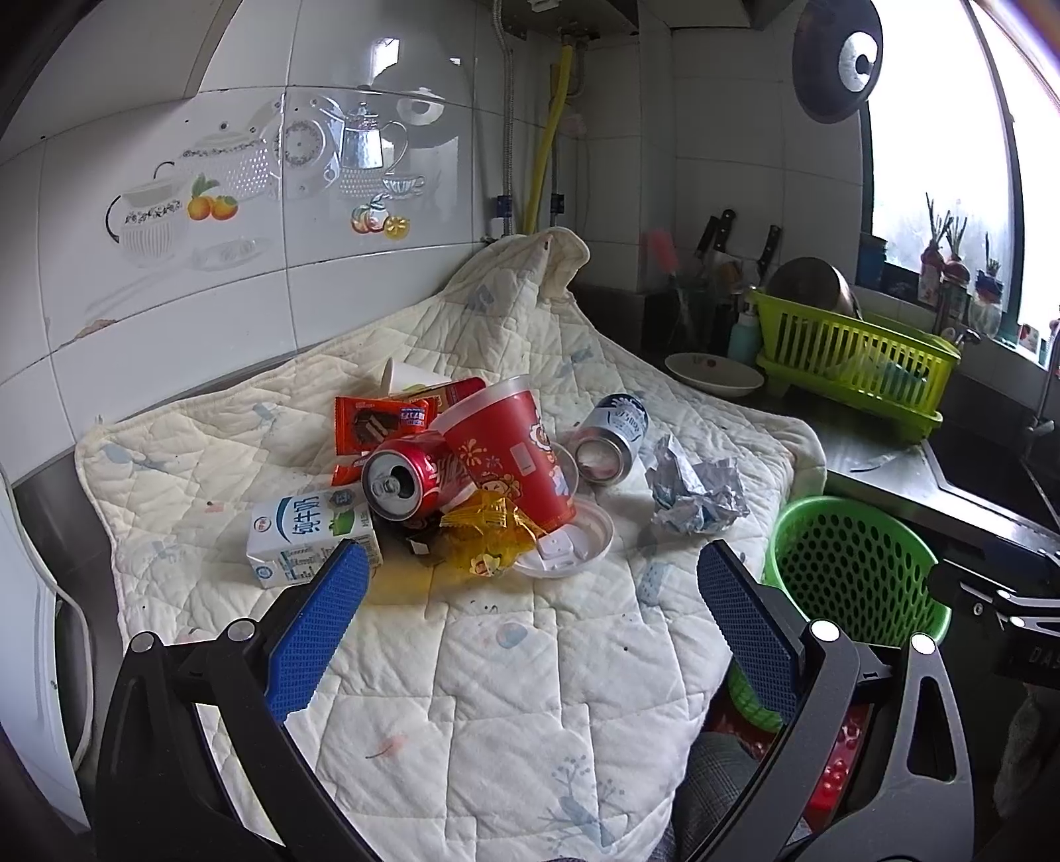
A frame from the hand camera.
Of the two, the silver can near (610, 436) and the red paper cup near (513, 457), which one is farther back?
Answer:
silver can
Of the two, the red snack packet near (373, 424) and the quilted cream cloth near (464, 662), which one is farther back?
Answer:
red snack packet
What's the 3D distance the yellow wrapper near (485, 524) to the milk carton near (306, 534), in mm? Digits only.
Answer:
142
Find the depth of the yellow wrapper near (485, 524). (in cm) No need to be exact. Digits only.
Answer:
26
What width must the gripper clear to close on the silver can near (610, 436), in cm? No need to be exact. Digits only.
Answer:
6
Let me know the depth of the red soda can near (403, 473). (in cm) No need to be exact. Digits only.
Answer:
29
